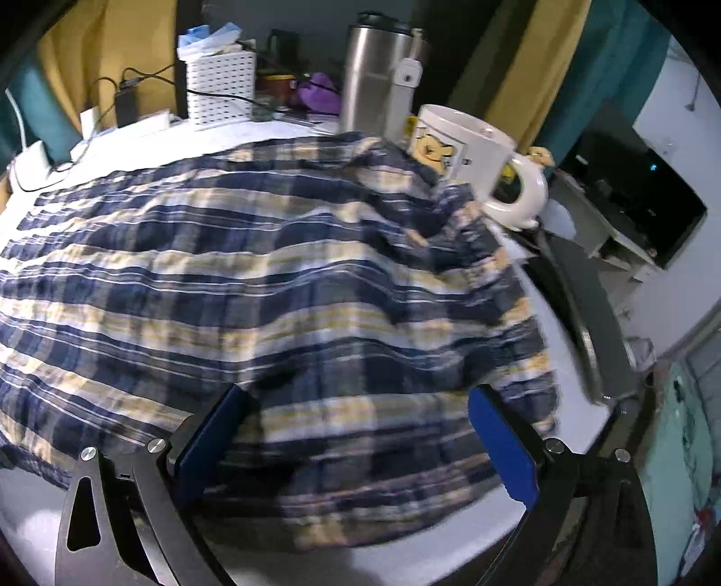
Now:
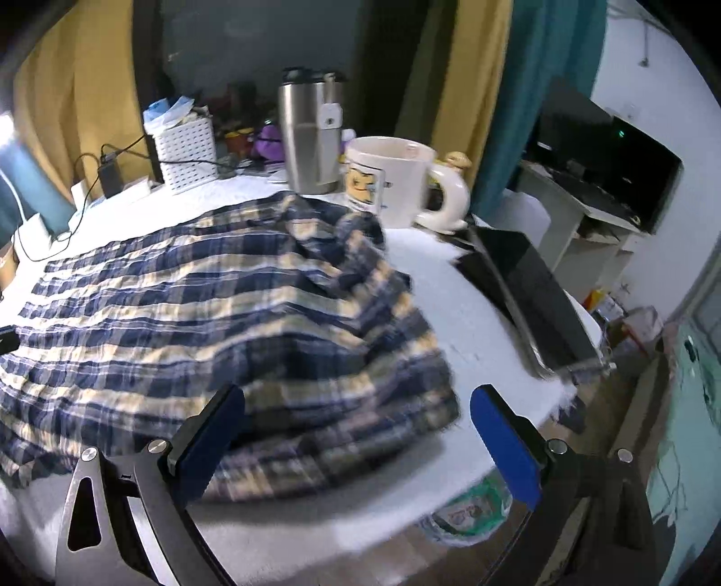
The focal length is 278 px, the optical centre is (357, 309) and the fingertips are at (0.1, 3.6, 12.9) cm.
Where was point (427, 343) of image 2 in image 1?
[540, 362]
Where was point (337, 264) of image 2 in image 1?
[429, 236]
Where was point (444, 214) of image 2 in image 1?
[517, 210]
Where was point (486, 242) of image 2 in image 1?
[553, 249]
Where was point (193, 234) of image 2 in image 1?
[223, 168]
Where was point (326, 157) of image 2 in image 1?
[394, 117]
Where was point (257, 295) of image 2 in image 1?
[306, 252]
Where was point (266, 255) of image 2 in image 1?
[323, 202]
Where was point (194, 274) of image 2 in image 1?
[217, 212]
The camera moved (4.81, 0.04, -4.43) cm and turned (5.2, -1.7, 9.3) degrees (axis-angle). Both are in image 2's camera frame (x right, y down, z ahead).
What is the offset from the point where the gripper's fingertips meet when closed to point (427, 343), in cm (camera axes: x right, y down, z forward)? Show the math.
Match in image 1: (540, 362)
Lens distortion: too large to triangulate
Depth ≈ 13.8 cm
Right of the camera = (x − centre x) × depth / focal length = (427 − 357) × 13.8 / 278 = 3.5 cm
Down from the camera = (y − centre y) × depth / focal length = (343 − 309) × 13.8 / 278 = 1.7 cm
From the fingertips = (right, down, depth) − fingertips = (3.5, 1.7, 13.8) − (0.1, 3.6, 12.9) = (3.4, -1.9, 0.9) cm
If I closed now, would that point be between the fingertips? maybe
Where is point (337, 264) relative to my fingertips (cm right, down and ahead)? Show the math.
Match in image 1: (429, 236)
Lens distortion: small
Corrected for the turn = (429, 236) rotated by (-5.2, 1.7, -9.3) degrees = (426, 251)
Parallax in x = 426 − 337 = 89 px
Pixels from centre = 426 − 357 = 69 px
Depth = (focal length × move right − pixels from centre × move ahead) / parallax = (278 × 4.81 − 69 × (-4.43)) / 89 = (1337.18 − (-305.67)) / 89 = 1642.85 / 89 = 18.5 cm
Right of the camera = (x − centre x) × depth / focal length = (337 − 357) × 18.5 / 278 = -1.3 cm
Down from the camera = (y − centre y) × depth / focal length = (264 − 309) × 18.5 / 278 = -3.0 cm
From the fingertips = (right, down, depth) − fingertips = (-1.3, -3.0, 18.5) − (0.1, 3.6, 12.9) = (-1.4, -6.6, 5.6) cm
If I closed now, would that point be between the fingertips? no
